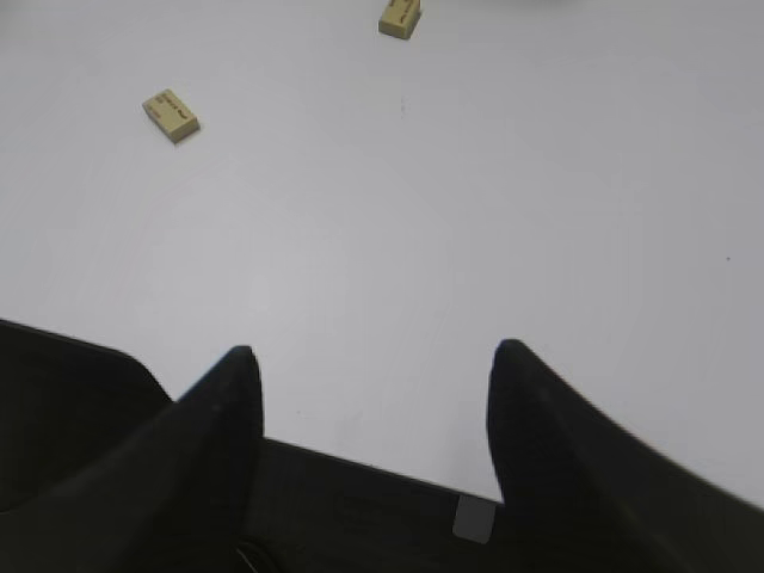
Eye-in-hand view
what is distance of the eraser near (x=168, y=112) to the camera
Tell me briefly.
37.9 cm.
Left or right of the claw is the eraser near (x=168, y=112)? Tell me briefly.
Left!
